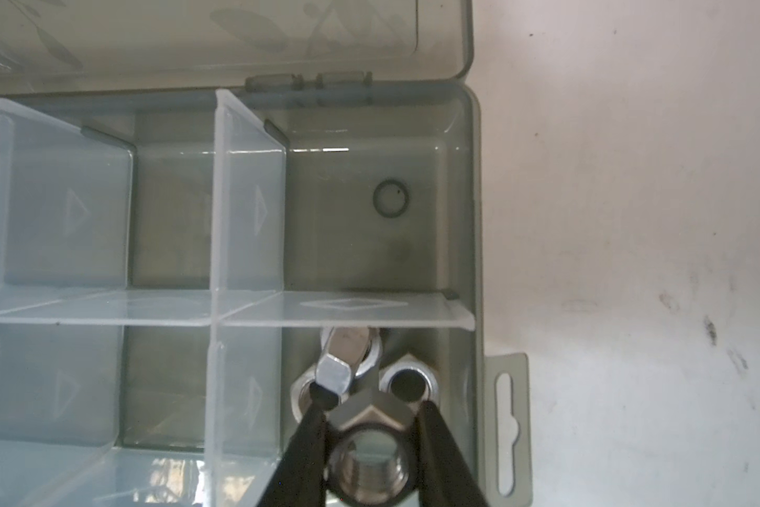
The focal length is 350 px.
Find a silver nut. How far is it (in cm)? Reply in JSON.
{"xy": [407, 367], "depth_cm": 13.4}
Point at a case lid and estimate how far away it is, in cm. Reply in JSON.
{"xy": [12, 2], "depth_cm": 18.2}
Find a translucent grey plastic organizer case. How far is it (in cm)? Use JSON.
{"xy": [121, 227], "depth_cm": 15.2}
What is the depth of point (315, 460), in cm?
7.6
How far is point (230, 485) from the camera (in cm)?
10.8
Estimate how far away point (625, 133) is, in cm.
14.8
